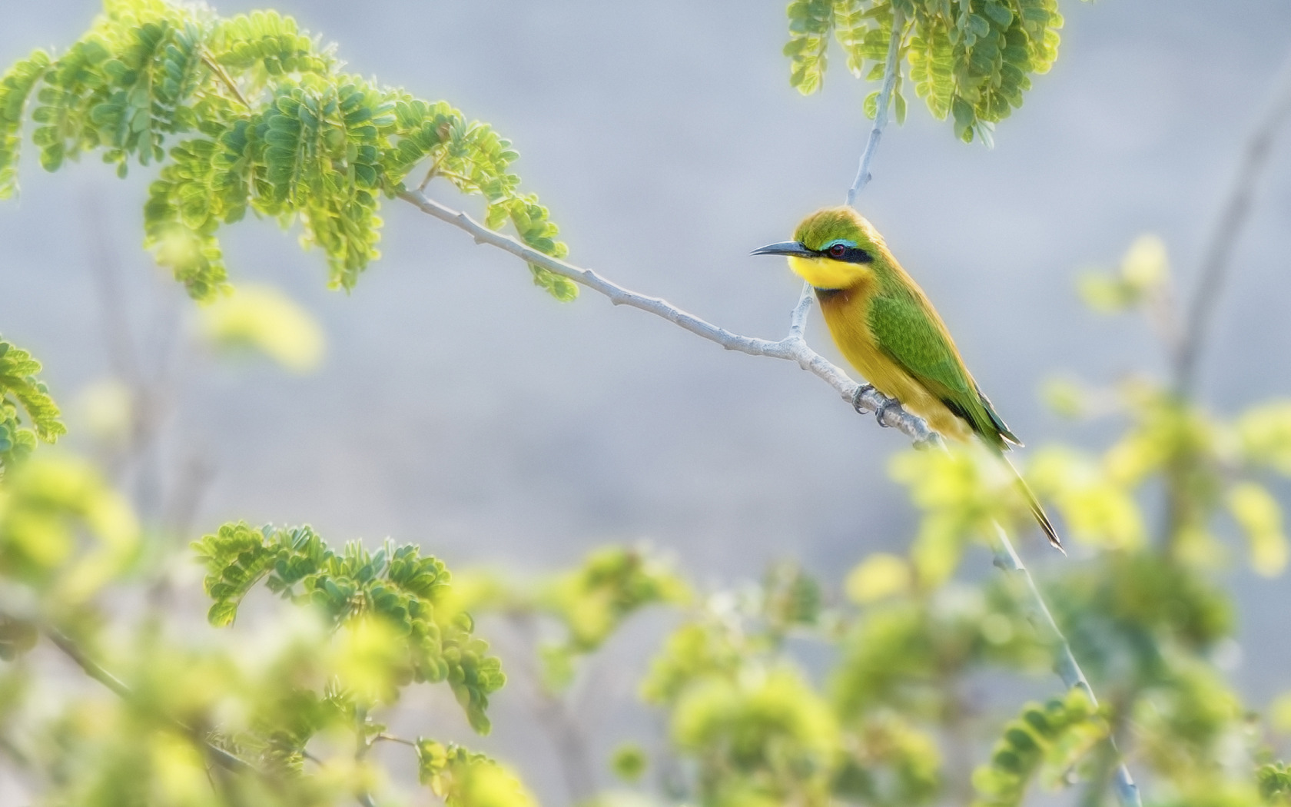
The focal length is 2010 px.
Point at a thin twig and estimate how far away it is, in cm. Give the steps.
Location: (693, 322)
Endpoints: (399, 194), (937, 434)
Size in pixels = √((937 − 399)² + (434 − 194)²) = 589 px
Actual size ≈ 19.6 cm
Distance = focal length × actual size / size in pixels = 2010 × 19.6 / 589 = 66.9 cm
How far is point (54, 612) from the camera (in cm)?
43.5
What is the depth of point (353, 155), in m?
0.615
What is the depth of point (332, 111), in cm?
60.9
